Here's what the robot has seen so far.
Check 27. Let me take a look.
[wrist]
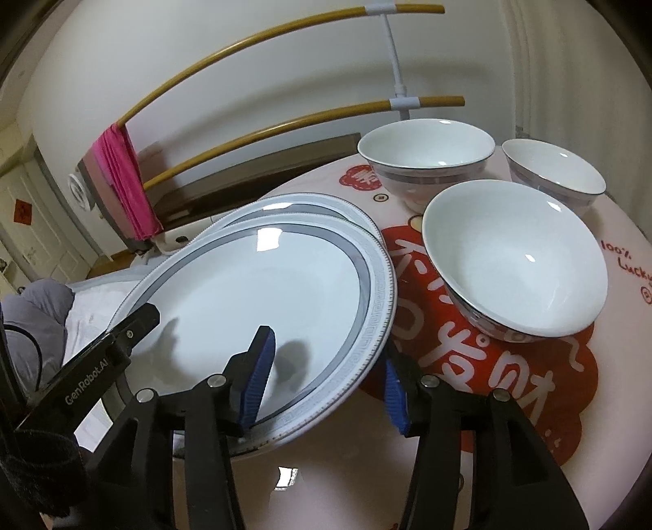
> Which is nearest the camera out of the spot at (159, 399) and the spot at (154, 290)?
the spot at (159, 399)
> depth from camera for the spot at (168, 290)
7.6 inches
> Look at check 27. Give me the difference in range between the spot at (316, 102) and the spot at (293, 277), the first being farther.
38.7 inches
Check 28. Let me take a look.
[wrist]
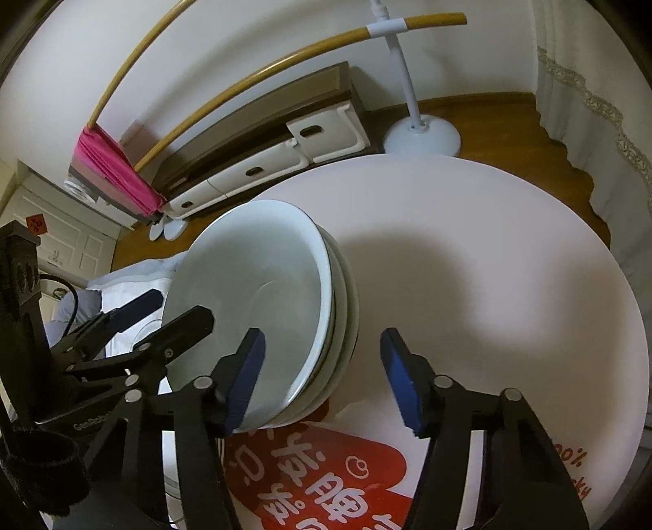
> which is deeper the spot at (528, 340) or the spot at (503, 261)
the spot at (503, 261)
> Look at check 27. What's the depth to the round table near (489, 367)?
4.7 inches
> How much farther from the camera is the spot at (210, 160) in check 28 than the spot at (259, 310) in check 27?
39.6 inches
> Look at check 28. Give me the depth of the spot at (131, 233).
95.3 inches
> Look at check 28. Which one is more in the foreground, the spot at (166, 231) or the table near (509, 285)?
the table near (509, 285)
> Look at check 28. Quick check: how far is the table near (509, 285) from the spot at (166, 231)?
85.7 inches
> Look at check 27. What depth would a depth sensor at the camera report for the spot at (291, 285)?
6.7 inches
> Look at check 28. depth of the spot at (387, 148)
42.5 inches
